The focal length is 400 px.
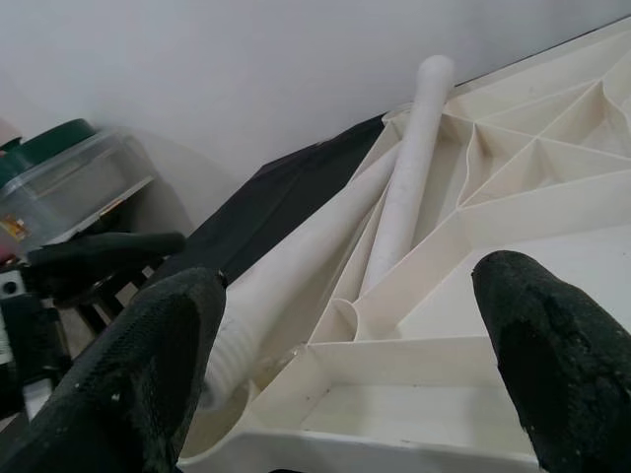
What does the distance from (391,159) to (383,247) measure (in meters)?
0.117

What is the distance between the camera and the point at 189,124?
0.848m

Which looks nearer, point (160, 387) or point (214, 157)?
point (160, 387)

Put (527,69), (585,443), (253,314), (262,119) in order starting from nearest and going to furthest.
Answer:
(585,443)
(253,314)
(527,69)
(262,119)

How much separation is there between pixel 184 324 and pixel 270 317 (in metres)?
0.164

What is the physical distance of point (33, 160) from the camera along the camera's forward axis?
774mm

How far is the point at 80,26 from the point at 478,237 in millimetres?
910

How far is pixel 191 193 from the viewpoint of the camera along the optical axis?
36.92 inches

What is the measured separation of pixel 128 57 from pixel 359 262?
773 millimetres

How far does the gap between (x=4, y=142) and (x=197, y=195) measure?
55.6cm

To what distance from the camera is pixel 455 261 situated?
0.256 metres

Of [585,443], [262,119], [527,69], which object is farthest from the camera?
[262,119]

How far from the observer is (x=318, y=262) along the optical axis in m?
0.286

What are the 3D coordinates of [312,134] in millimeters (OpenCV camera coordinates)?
(-11, -195, 788)

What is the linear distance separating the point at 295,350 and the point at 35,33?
97.5 centimetres

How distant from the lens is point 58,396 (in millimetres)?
58

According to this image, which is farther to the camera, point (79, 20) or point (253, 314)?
point (79, 20)

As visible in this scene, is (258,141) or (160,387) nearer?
(160,387)

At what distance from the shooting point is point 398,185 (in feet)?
1.080

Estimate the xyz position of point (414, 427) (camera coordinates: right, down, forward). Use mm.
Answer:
(42, 84, 174)

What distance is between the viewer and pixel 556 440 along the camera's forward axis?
0.225 feet

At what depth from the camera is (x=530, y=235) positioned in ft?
0.785

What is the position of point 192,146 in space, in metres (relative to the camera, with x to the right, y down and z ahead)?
(-0.272, -0.190, 0.871)
